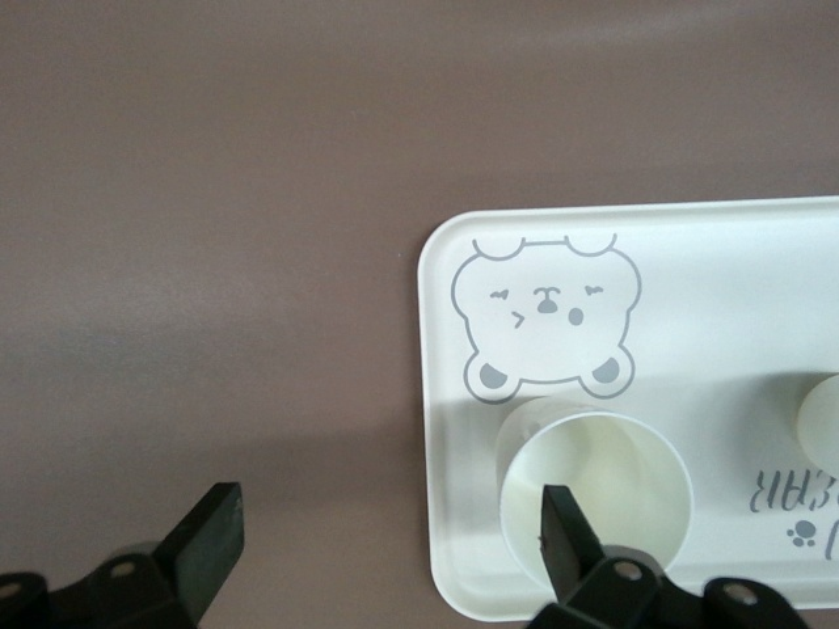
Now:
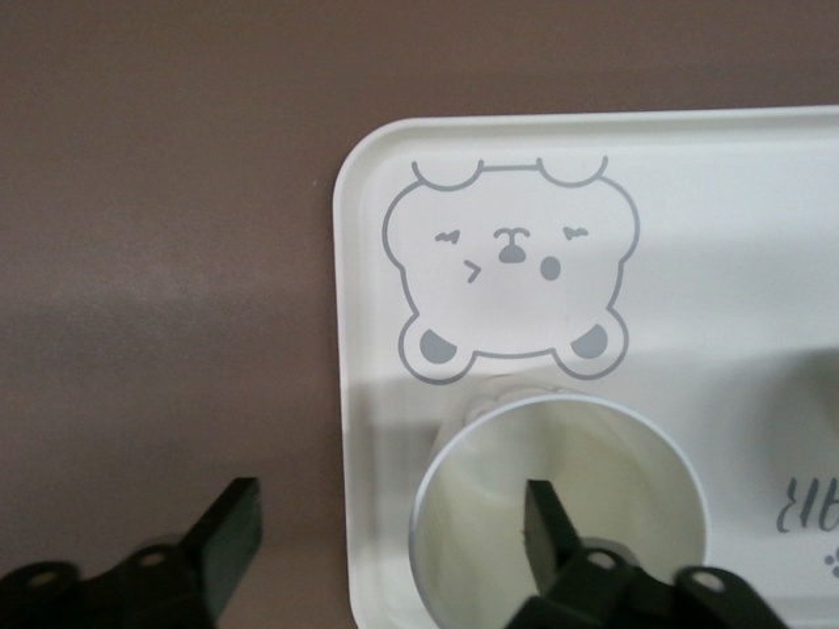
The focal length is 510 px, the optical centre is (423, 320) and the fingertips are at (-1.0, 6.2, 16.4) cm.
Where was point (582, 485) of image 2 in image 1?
[602, 477]
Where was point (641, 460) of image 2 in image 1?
[647, 456]
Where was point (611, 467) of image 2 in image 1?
[624, 461]
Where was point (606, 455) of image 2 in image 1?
[621, 454]
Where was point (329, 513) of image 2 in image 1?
[411, 503]
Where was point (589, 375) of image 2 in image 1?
[606, 395]
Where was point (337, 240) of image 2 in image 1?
[421, 298]
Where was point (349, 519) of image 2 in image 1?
[430, 508]
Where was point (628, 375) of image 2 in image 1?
[635, 394]
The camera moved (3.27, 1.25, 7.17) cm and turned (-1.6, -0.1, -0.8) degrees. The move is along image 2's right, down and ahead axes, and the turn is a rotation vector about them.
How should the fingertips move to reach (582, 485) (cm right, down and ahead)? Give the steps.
Match in image 1: (602, 477)
Lens distortion: small
With the camera's turn undone = (602, 477) rotated by (1.6, 0.1, 0.8) degrees = (599, 464)
Shift in y = 464 - 485 = -21 px
Pixels from centre = 464 - 320 = 144 px
Depth = (focal length × move down - pixels from centre × move ahead) / shift = (510 × 1.25 - 144 × 7.17) / (-21) = (637.5 - 1032.48) / (-21) = -394.98 / (-21) = 18.8 cm
Right of the camera = (x - centre x) × depth / focal length = (582 - 423) × 18.8 / 510 = 5.9 cm
Down from the camera = (y - centre y) × depth / focal length = (485 - 320) × 18.8 / 510 = 6.1 cm
From the fingertips = (right, down, depth) - fingertips = (5.9, 6.1, 18.8) - (-1.0, 6.2, 16.4) = (6.9, -0.1, 2.4) cm
Between the fingers? no
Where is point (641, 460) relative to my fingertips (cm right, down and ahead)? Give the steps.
Match in image 1: (647, 456)
Lens distortion: small
With the camera's turn undone = (647, 456) rotated by (1.6, 0.1, 0.8) degrees = (645, 444)
Shift in y = 444 - 460 = -16 px
Pixels from centre = 444 - 320 = 124 px
Depth = (focal length × move down - pixels from centre × move ahead) / shift = (510 × 1.25 - 124 × 7.17) / (-16) = (637.5 - 889.08) / (-16) = -251.58 / (-16) = 15.7 cm
Right of the camera = (x - centre x) × depth / focal length = (641 - 423) × 15.7 / 510 = 6.7 cm
Down from the camera = (y - centre y) × depth / focal length = (460 - 320) × 15.7 / 510 = 4.3 cm
From the fingertips = (right, down, depth) - fingertips = (6.7, 4.3, 15.7) - (-1.0, 6.2, 16.4) = (7.7, -1.9, -0.7) cm
Between the fingers? no
